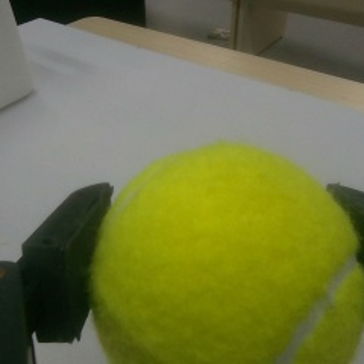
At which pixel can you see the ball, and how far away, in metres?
(226, 252), 0.065 metres

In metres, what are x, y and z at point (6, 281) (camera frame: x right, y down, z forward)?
(-0.033, 0.019, 0.062)

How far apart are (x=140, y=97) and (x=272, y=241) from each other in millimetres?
284

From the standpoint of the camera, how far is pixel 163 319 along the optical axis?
0.06 metres

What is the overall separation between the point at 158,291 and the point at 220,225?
1.8cm

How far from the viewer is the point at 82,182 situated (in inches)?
9.69

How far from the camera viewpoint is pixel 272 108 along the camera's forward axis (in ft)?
1.01

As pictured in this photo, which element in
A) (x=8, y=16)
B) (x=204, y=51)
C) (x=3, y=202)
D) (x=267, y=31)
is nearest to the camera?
(x=3, y=202)

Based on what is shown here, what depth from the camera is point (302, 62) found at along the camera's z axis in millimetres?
1831

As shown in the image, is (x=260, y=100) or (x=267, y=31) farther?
(x=267, y=31)

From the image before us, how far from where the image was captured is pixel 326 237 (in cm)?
7.0

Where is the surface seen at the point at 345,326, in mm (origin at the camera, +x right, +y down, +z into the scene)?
(34, 30, 68)

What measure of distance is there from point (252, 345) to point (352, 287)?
0.03m

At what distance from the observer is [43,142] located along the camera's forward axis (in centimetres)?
28.1

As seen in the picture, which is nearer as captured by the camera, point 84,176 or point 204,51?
point 84,176

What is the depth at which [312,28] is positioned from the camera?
2160mm

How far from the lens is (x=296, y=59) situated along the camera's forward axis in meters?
1.86

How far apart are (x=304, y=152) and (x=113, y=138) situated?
159 mm
